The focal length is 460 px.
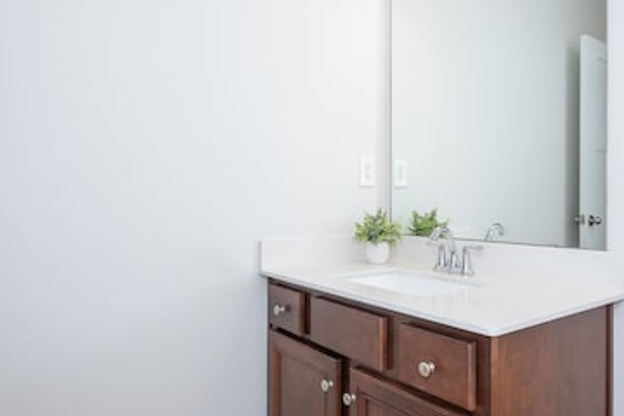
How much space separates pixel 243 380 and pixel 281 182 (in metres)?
0.69

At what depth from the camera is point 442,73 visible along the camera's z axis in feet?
5.71

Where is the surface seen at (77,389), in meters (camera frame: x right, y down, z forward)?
(-0.66, 0.50, 1.28)

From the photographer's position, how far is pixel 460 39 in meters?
1.69

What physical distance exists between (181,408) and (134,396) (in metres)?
0.16

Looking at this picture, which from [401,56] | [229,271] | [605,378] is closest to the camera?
[605,378]

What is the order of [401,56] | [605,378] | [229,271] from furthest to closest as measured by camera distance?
[401,56] → [229,271] → [605,378]

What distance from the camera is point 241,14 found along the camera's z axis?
154cm

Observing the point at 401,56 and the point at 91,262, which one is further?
the point at 401,56

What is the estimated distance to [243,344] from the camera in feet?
5.21

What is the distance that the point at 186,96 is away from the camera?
4.70 feet

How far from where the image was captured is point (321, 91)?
5.69 feet

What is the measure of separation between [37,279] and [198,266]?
1.49ft

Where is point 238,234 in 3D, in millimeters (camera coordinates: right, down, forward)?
(-253, 89, 1560)

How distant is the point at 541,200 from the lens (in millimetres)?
1436

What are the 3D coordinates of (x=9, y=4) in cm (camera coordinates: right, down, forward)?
(-79, -53, 116)

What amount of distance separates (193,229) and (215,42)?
0.61 m

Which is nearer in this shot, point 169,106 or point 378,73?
point 169,106

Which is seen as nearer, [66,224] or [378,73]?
[66,224]

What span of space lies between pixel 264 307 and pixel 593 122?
116 centimetres

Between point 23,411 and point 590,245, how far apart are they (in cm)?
159

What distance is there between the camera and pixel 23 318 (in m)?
1.20

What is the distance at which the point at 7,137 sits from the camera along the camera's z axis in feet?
3.83
